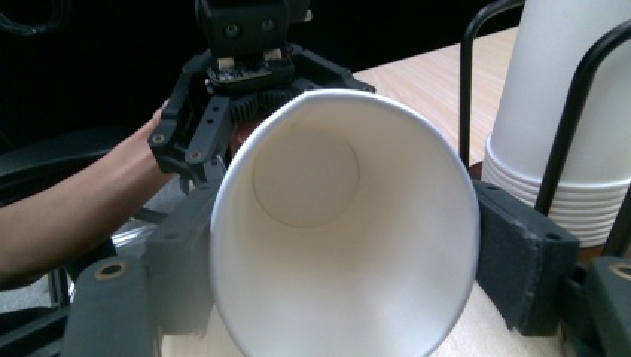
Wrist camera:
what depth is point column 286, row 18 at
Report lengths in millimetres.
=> 184 millimetres
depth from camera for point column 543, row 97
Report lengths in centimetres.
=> 14.7 centimetres
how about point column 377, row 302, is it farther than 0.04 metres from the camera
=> Yep
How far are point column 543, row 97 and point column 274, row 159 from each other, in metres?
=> 0.127 metres
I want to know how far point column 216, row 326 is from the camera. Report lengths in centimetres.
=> 19.9 centimetres
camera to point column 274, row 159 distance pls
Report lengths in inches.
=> 5.7 inches
